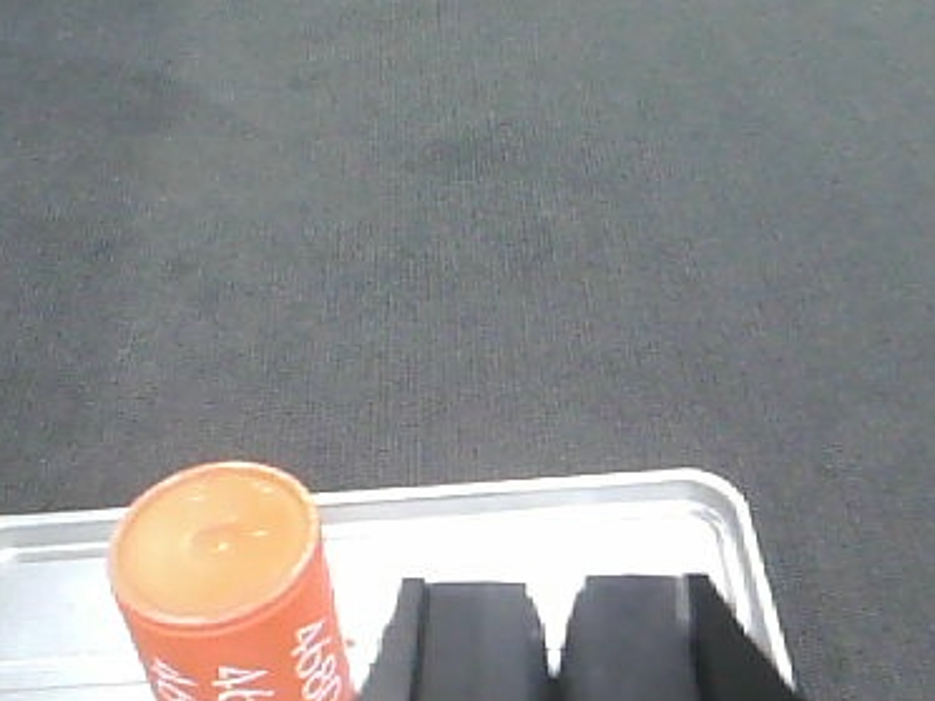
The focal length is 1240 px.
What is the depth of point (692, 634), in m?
0.102
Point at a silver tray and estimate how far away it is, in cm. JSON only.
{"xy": [13, 611], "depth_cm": 34.3}
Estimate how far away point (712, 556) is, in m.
0.361
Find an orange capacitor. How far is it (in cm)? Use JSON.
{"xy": [232, 639], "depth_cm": 25.6}
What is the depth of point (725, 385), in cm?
41.7
